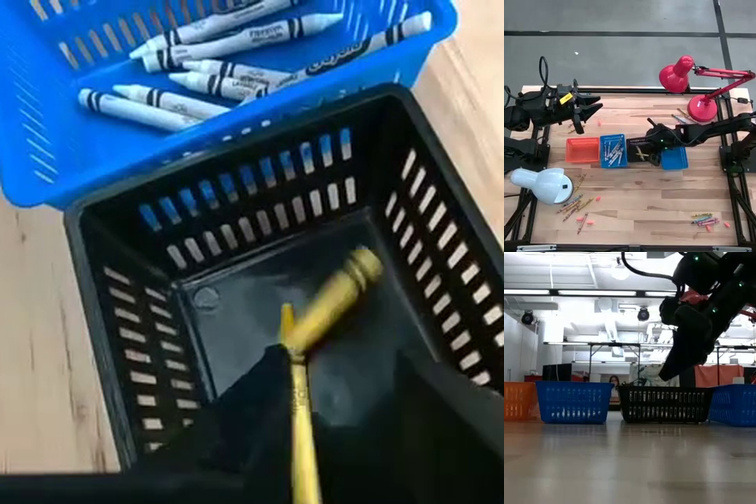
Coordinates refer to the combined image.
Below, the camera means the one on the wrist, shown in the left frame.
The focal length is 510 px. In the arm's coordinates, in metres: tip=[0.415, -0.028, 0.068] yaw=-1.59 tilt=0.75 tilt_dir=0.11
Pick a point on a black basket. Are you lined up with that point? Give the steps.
Black basket: pixel (449, 312)
Spot straight below the gripper: (357, 412)
Gap right in the picture ≈ 0.032 m
Gap up in the picture ≈ 0.030 m
Picture right, in the arm's axes = (cos(yaw), sin(yaw)) = (cos(-1.59), sin(-1.59)) = (-0.019, -1.000)
Picture up, in the arm's axes = (-sin(yaw), cos(yaw)) = (1.000, -0.019)
Move = gap right · picture right + gap up · picture up = 0.032 · (-0.019, -1.000) + 0.030 · (1.000, -0.019) = (0.029, -0.033) m
Target = tip + move = (0.415, -0.028) + (0.029, -0.033) = (0.444, -0.061) m
Distance to move = √(0.029² + (-0.033)²) = 0.044 m
Lined up (within 0.02 m)? 0.044 ≥ 0.02, so no
